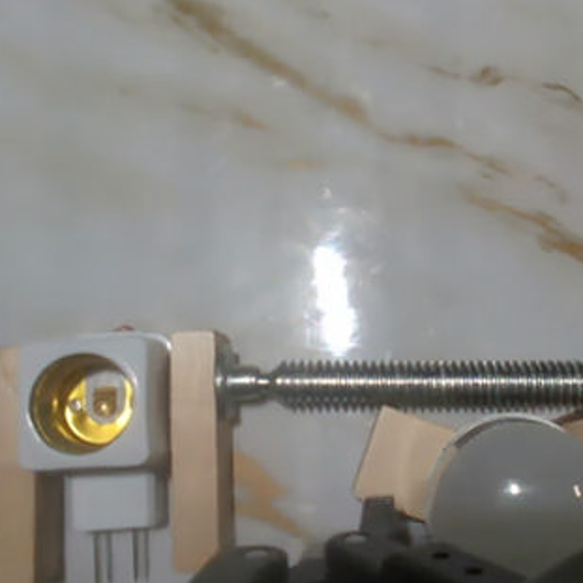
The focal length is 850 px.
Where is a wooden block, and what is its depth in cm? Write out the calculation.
Pixel: (199, 433)
Edges: (172, 452), (232, 451)
Size in pixels = sqrt((232 - 172)**2 + (452 - 451)**2) = 60 px
Actual size ~ 2.0 cm
Depth = focal length * actual size / size in pixels = 850 * 2.0 / 60 = 28.3 cm
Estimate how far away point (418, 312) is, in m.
0.302
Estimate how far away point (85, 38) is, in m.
0.311
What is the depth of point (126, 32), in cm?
31.2
